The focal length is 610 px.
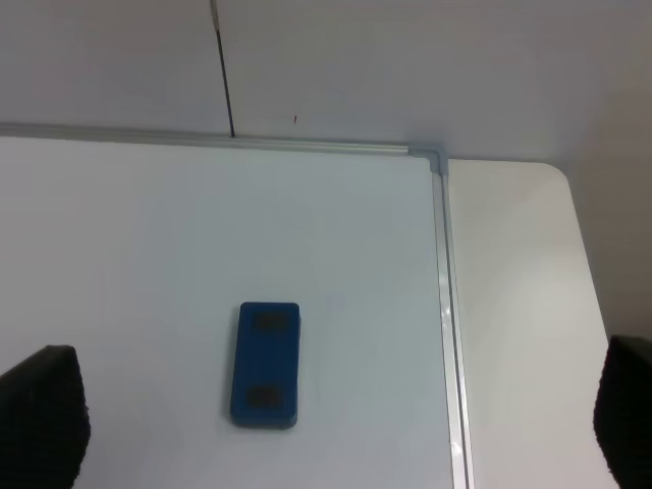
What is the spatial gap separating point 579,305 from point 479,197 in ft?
0.527

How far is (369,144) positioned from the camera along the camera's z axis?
697 mm

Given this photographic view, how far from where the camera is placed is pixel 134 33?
0.586 meters

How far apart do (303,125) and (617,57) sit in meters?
0.318

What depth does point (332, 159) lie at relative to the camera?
70.9 cm

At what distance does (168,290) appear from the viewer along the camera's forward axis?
0.599 meters

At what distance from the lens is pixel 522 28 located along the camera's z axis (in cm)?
55.4

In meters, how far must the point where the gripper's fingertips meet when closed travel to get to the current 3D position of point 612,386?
0.050

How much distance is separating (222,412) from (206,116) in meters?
0.325

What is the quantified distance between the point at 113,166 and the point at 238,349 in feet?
0.944

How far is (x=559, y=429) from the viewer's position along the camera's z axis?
53.1 centimetres

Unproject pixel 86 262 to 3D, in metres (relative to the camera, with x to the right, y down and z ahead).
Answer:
(-0.237, 0.014, 0.616)

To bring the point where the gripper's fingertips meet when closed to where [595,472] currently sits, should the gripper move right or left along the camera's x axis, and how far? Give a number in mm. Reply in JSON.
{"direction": "right", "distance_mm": 219}

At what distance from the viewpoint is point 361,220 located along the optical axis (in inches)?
25.77

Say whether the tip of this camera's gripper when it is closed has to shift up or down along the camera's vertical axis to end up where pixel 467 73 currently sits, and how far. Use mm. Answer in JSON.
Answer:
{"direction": "up", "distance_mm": 202}

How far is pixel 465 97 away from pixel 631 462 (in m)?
0.563

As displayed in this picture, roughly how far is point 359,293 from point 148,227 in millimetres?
232

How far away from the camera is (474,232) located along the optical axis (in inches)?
26.01

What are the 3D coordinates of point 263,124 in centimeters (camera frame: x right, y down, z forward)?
(-6.8, -13.8, 68.7)

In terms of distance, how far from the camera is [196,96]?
2.139 ft

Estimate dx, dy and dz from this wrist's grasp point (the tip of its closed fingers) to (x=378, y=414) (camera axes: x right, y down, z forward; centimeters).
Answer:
(4.2, 11.2, 41.0)

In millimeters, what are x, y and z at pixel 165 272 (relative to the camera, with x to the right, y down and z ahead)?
(-157, 24, 612)
